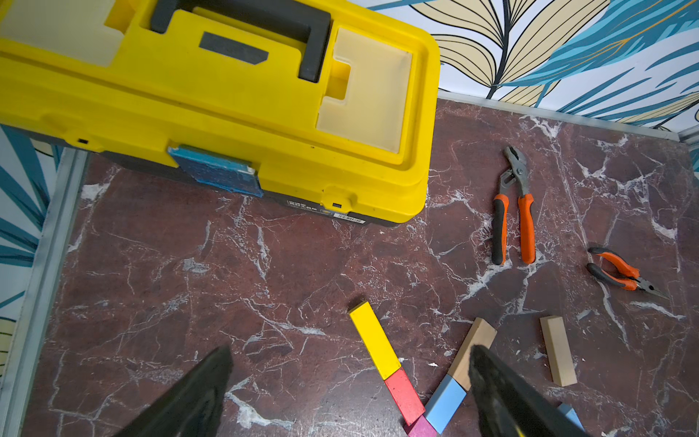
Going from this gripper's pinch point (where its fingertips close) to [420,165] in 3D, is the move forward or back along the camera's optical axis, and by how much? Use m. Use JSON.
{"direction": "forward", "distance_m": 0.102}

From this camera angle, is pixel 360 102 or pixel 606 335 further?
pixel 606 335

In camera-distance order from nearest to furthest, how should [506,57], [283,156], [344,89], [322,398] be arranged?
[283,156] < [344,89] < [322,398] < [506,57]

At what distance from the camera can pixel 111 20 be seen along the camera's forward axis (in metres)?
0.181

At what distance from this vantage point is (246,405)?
0.295 meters

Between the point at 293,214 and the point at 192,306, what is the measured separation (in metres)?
0.165

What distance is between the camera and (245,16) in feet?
0.663

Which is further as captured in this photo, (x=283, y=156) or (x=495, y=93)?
(x=495, y=93)

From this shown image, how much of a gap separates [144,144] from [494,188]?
474mm

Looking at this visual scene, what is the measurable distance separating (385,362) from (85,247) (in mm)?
394

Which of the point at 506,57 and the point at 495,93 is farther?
the point at 495,93

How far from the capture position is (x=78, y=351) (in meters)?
0.274

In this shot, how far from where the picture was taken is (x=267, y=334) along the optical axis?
0.314 m

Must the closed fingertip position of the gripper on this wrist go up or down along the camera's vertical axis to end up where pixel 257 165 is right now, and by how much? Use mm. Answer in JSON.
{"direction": "up", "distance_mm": 90}

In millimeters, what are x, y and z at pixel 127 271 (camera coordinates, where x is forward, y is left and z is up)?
(298, 270, -62)

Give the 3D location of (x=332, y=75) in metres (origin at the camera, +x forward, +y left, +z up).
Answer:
(0.208, 0.014, 0.113)

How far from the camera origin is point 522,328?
38.6 cm

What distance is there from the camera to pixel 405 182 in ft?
0.630

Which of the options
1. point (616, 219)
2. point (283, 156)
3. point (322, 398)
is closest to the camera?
point (283, 156)

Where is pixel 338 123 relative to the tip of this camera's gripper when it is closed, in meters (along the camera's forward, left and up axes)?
(0.098, 0.009, 0.120)

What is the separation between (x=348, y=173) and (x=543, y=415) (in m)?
0.157

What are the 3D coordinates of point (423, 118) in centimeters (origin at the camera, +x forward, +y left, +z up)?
(20.6, -6.3, 7.8)

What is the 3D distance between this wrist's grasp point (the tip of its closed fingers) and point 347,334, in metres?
0.257

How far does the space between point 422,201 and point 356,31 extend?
150 millimetres

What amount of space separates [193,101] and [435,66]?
20.0cm

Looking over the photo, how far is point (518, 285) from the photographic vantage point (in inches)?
15.71

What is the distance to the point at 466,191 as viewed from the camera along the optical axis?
414 millimetres
